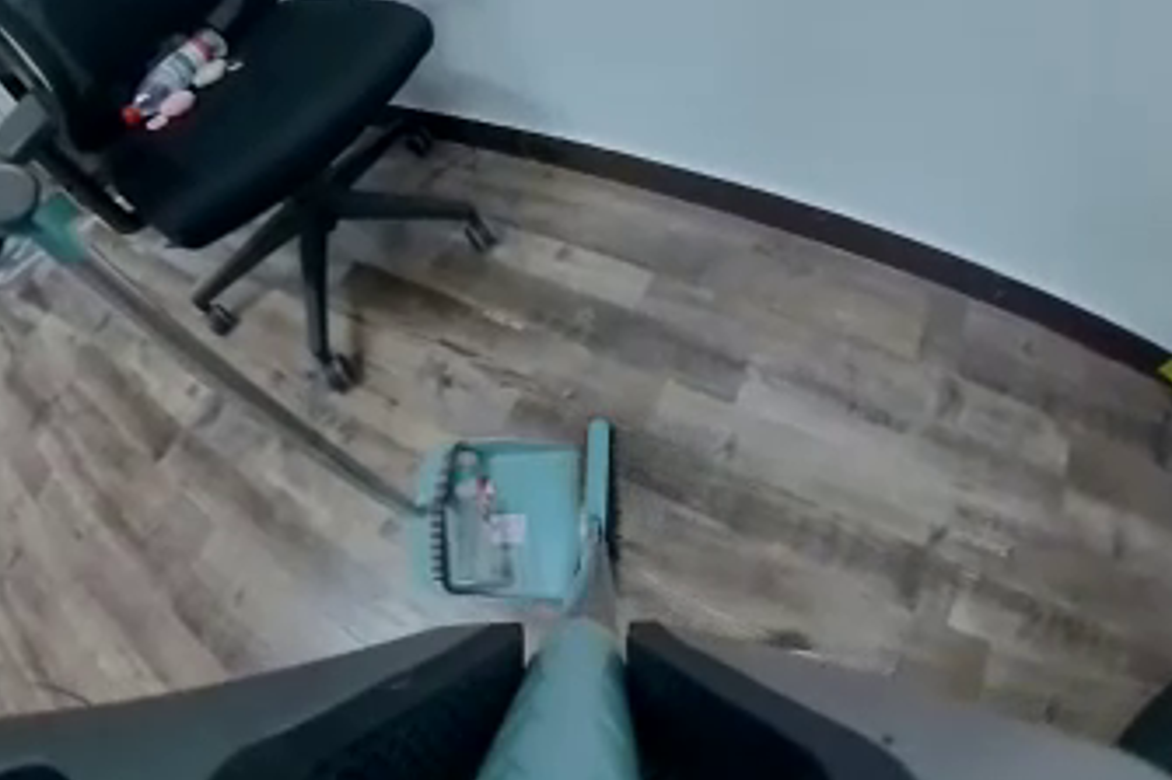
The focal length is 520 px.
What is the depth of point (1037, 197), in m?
0.645
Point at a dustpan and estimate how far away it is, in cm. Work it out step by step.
Pixel: (509, 561)
Edge pixels: (509, 438), (536, 607)
Apparent span = √((536 - 509)² + (607 - 438)²) = 171 px
Real span ≈ 26.3 cm
Depth = focal length × real span / apparent span = 520 × 26.3 / 171 = 80.0 cm
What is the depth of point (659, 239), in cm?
100.5
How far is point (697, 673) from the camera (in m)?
0.079
